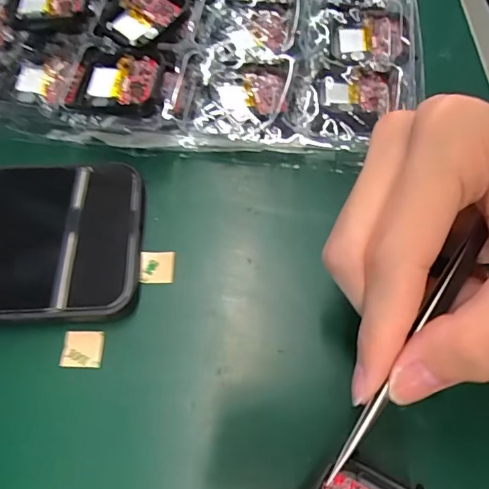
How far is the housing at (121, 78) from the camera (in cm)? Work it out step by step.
Opposite edges: (73, 82), (162, 82)
Physical size ~ 4.4 cm
Apparent size = 162 - 73 = 89 px
Focal length ~ 480 px
Distance from the camera = focal length * physical size / apparent size = 480 * 4.4 / 89 = 23.7 cm
